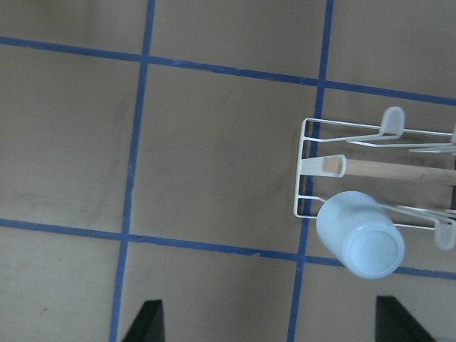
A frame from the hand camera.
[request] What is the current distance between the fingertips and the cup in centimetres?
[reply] ~18.7 centimetres
